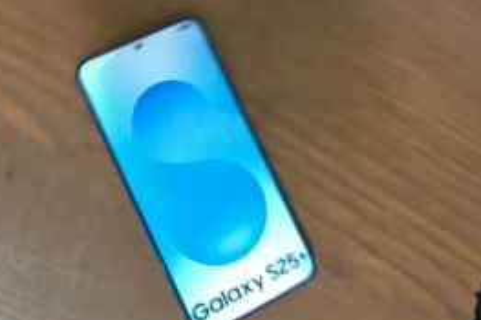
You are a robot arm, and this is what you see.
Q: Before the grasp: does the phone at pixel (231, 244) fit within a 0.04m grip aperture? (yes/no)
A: no
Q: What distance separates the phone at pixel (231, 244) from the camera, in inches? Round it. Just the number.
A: 13
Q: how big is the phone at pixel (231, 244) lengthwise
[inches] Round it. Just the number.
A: 6
